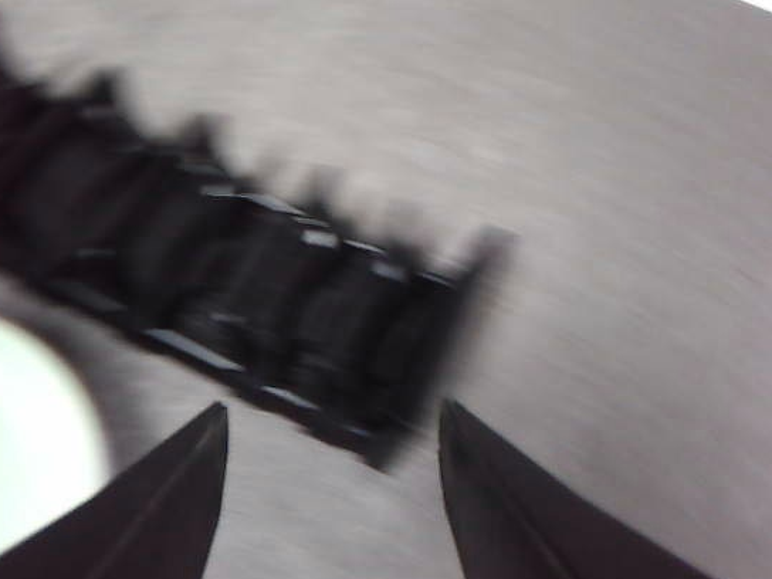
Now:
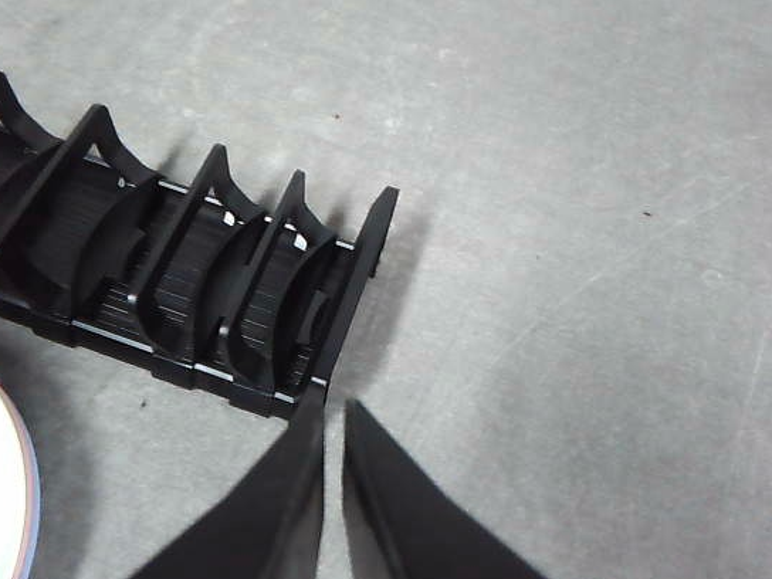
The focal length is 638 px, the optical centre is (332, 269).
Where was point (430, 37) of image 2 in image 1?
[532, 67]
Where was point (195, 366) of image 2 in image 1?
[272, 389]
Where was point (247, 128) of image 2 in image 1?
[340, 143]
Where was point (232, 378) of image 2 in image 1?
[308, 405]
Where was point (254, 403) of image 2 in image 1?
[328, 434]
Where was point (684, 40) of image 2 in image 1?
out of view
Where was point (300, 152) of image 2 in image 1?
[393, 174]
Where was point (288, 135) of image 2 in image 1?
[380, 156]
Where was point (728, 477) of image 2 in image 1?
out of view
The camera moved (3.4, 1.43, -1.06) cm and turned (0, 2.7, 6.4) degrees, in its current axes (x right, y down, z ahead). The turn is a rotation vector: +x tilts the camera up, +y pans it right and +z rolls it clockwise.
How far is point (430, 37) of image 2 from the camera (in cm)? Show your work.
Match in image 1: (532, 67)
Lens distortion: small
Without the rotation = (532, 67) rotated by (0, -2.7, -6.4) degrees = (476, 50)
Parallax in x = 476 - 430 = 46 px
Pixels from centre = 476 - 332 = 144 px
Depth = (focal length * move right - pixels from centre * move ahead) / parallax = (638 * 3.4 - 144 * (-1.06)) / 46 = (2169.2 - (-152.64)) / 46 = 2321.84 / 46 = 50.5 cm
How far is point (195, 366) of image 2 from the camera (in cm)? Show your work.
Match in image 1: (272, 389)
Lens distortion: small
Without the rotation = (272, 389) rotated by (0, -2.7, -6.4) degrees = (255, 397)
Parallax in x = 255 - 195 = 60 px
Pixels from centre = 255 - 332 = -77 px
Depth = (focal length * move right - pixels from centre * move ahead) / parallax = (638 * 3.4 - (-77) * (-1.06)) / 60 = (2169.2 - 81.62) / 60 = 2087.58 / 60 = 34.8 cm
